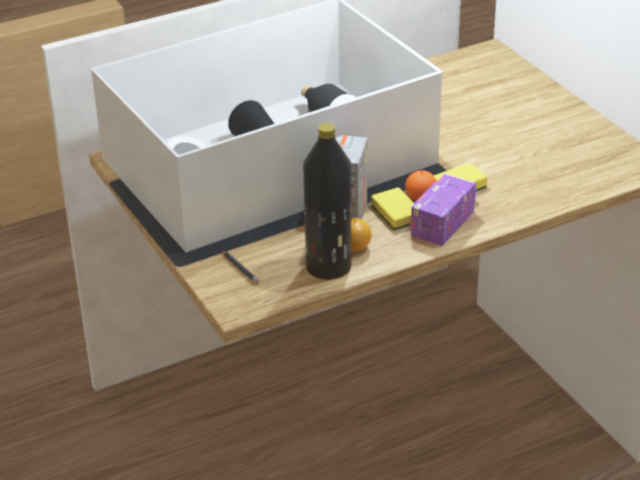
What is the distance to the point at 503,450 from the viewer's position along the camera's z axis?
3.437 meters

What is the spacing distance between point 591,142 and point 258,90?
0.744 metres

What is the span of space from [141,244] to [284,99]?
1.878 feet

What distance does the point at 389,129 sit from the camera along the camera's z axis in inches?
111.39

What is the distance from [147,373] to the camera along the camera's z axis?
3689 mm

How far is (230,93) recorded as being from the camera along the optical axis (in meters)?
3.074

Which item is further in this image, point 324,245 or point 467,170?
point 467,170

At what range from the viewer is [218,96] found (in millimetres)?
3061

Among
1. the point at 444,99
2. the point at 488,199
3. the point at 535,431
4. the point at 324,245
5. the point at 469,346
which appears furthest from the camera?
the point at 469,346

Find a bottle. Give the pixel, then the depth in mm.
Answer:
(327, 207), 2534 mm

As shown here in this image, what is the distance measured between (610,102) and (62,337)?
1.646 meters

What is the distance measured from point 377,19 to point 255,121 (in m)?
0.645

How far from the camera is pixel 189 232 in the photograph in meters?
2.688

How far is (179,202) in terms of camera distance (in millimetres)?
2649

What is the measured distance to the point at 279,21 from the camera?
3044 mm

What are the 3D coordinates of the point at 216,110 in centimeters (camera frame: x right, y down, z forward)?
(-22.9, -28.7, 307.7)

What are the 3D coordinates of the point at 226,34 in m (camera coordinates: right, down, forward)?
(-0.201, -0.442, 2.987)

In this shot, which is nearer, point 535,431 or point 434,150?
point 434,150
